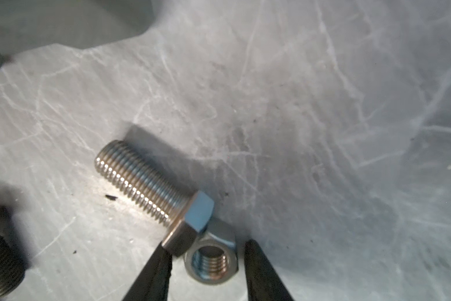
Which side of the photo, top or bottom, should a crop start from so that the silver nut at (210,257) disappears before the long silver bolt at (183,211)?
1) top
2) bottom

2) bottom

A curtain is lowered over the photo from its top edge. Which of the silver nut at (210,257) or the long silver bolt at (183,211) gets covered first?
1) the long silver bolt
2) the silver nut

1) the long silver bolt

